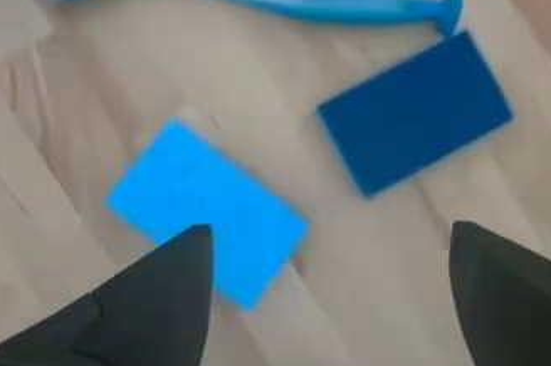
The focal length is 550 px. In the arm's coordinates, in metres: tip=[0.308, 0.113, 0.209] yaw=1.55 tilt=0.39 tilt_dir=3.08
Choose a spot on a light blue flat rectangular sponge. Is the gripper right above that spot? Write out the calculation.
Light blue flat rectangular sponge: pixel (205, 212)
Going straight down, the gripper lands at: (294, 194)
Error right in the picture ≈ -0.052 m
Error up in the picture ≈ -0.009 m
Picture right, in the arm's axes = (cos(yaw), sin(yaw)) = (cos(1.55), sin(1.55)) = (0.021, 1.000)
Picture up, in the arm's axes = (-sin(yaw), cos(yaw)) = (-1.000, 0.021)
Move = error right × picture right + error up × picture up = -0.052 × (0.021, 1.000) + (-0.009) × (-1.000, 0.021) = (0.008, -0.052) m
Goal = tip + move = (0.308, 0.113) + (0.008, -0.052) = (0.316, 0.061) m
Distance to move = √(0.008² + (-0.052)²) = 0.053 m
Lined up (within 0.02 m)? 0.053 ≥ 0.02, so no
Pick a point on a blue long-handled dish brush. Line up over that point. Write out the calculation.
Blue long-handled dish brush: pixel (340, 7)
Going straight down, the gripper lands at: (294, 194)
Error right in the picture ≈ 0.025 m
Error up in the picture ≈ 0.109 m
Picture right, in the arm's axes = (cos(yaw), sin(yaw)) = (cos(1.55), sin(1.55)) = (0.021, 1.000)
Picture up, in the arm's axes = (-sin(yaw), cos(yaw)) = (-1.000, 0.021)
Move = error right × picture right + error up × picture up = 0.025 × (0.021, 1.000) + 0.109 × (-1.000, 0.021) = (-0.108, 0.027) m
Goal = tip + move = (0.308, 0.113) + (-0.108, 0.027) = (0.200, 0.140) m
Distance to move = √((-0.108)² + 0.027²) = 0.111 m
Lined up already (within 0.02 m)? 0.111 ≥ 0.02, so no
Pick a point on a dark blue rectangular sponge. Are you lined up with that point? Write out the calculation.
Dark blue rectangular sponge: pixel (414, 113)
Going straight down, the gripper lands at: (294, 194)
Error right in the picture ≈ 0.071 m
Error up in the picture ≈ 0.049 m
Picture right, in the arm's axes = (cos(yaw), sin(yaw)) = (cos(1.55), sin(1.55)) = (0.021, 1.000)
Picture up, in the arm's axes = (-sin(yaw), cos(yaw)) = (-1.000, 0.021)
Move = error right × picture right + error up × picture up = 0.071 × (0.021, 1.000) + 0.049 × (-1.000, 0.021) = (-0.048, 0.072) m
Goal = tip + move = (0.308, 0.113) + (-0.048, 0.072) = (0.260, 0.185) m
Distance to move = √((-0.048)² + 0.072²) = 0.087 m
Lined up (within 0.02 m)? 0.087 ≥ 0.02, so no
